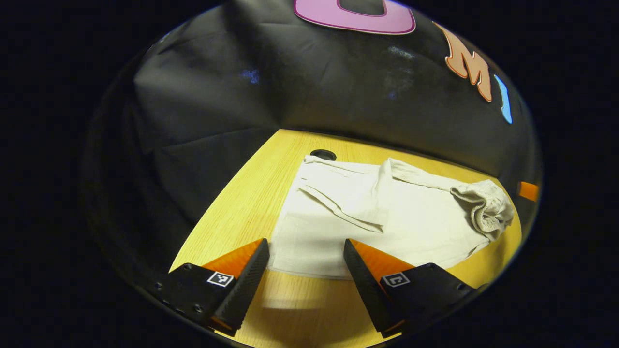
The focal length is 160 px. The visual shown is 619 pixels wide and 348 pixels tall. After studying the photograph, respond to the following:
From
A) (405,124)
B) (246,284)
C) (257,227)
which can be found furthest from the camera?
(405,124)

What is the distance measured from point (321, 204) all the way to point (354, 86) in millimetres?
290

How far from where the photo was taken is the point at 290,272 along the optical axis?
0.448ft

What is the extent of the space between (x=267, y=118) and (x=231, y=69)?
0.18m

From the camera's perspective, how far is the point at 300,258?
15.1 cm

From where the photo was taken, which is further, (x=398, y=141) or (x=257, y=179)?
(x=398, y=141)

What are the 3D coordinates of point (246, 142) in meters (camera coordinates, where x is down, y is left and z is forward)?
(-0.111, 0.173, 0.398)

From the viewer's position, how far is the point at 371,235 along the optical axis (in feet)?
0.57

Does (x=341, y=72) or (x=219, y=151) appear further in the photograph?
(x=219, y=151)

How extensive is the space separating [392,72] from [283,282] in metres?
0.45

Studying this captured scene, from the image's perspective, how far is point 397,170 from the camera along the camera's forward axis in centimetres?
26.6

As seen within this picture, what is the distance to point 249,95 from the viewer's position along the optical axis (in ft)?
1.03

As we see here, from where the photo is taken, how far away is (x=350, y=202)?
0.704 feet

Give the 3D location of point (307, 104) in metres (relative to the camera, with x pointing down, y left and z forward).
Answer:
(-0.196, 0.002, 0.331)

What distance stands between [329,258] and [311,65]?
1.286 feet

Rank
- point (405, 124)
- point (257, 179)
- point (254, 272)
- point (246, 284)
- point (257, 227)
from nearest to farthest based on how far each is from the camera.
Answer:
point (246, 284)
point (254, 272)
point (257, 227)
point (257, 179)
point (405, 124)

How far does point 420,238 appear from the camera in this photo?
0.538 feet

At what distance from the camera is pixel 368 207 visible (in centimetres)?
20.6

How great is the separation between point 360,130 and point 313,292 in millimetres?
384

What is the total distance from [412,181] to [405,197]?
0.06 m

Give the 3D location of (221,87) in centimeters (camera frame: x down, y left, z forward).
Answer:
(-24.9, 21.3, 27.4)

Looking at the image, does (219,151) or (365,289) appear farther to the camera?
(219,151)

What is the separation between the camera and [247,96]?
1.030 feet
